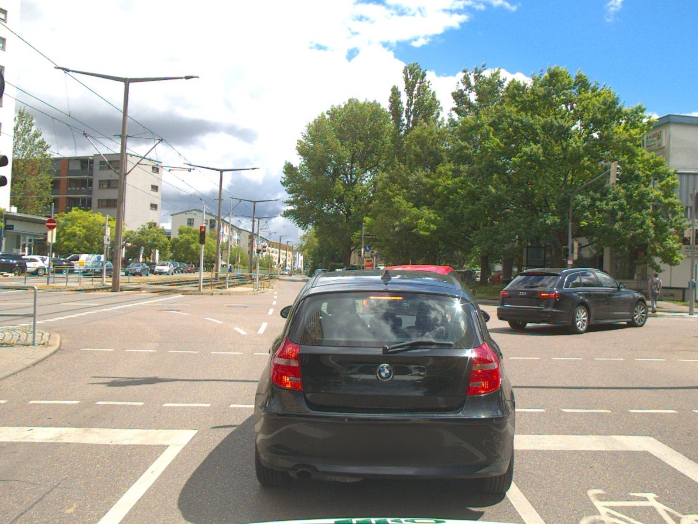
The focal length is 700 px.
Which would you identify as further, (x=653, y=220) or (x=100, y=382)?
(x=653, y=220)

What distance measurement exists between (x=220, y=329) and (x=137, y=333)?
6.29 ft

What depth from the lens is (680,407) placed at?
24.7ft

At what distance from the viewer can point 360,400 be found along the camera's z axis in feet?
13.4

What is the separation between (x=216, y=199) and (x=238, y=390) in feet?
184

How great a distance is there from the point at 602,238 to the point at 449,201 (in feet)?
33.8

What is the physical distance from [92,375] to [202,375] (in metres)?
1.36

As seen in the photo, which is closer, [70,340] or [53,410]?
[53,410]

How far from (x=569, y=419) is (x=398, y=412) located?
11.5ft

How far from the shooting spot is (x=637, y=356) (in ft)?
38.7

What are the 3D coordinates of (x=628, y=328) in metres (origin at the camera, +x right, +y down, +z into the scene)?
(6.89, 1.55, 17.31)

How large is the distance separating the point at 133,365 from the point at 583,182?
30.3m

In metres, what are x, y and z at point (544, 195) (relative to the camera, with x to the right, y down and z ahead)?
(10.04, -3.27, 36.17)

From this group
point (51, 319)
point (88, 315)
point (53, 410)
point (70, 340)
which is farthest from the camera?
point (88, 315)

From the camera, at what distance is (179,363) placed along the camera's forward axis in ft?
33.5

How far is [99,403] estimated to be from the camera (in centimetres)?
736

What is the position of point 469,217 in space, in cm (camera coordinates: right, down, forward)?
(717, -250, 4186)

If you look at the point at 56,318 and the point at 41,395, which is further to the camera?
the point at 56,318

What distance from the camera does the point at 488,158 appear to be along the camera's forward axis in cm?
3871

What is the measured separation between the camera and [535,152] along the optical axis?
3546 cm

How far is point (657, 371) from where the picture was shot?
33.0 ft

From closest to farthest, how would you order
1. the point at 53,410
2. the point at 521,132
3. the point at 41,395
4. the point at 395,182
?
the point at 53,410 < the point at 41,395 < the point at 521,132 < the point at 395,182

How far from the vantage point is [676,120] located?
4221 centimetres
